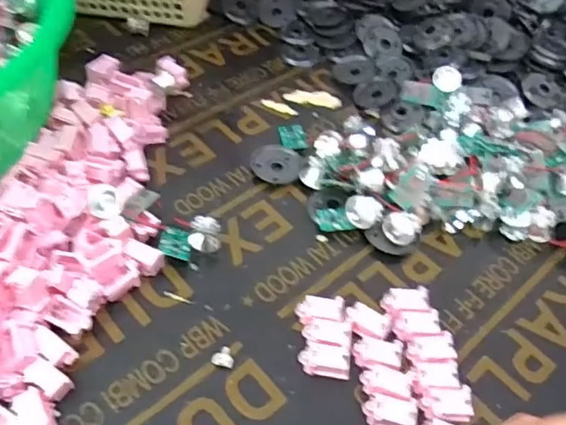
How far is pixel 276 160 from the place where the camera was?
0.467 m

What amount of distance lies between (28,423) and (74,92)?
0.859 ft

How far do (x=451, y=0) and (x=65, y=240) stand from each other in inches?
18.10

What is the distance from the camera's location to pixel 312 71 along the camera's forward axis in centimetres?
55.7

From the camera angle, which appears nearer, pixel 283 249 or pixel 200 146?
pixel 283 249

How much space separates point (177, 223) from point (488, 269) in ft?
0.785

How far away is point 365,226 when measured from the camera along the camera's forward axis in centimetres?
42.6

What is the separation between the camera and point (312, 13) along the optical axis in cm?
60.2

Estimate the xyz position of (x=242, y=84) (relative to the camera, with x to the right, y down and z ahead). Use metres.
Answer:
(-0.039, -0.123, 0.530)

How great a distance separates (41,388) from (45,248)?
0.306 ft

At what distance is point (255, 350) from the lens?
36.5 cm

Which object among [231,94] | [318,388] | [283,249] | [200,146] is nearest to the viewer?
[318,388]

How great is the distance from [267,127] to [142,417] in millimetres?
274

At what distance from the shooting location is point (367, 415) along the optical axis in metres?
0.340

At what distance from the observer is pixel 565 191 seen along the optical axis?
447mm

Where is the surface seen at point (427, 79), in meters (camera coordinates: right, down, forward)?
(0.142, -0.131, 0.548)

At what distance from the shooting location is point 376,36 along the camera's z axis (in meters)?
0.581

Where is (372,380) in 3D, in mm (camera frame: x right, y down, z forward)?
(56, 105, 348)

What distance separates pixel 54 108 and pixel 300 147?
0.670ft

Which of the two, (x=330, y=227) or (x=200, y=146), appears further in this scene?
(x=200, y=146)

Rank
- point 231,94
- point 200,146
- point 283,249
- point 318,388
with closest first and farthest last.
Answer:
point 318,388, point 283,249, point 200,146, point 231,94

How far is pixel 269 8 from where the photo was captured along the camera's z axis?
2.001 ft

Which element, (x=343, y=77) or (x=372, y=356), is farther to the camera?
(x=343, y=77)
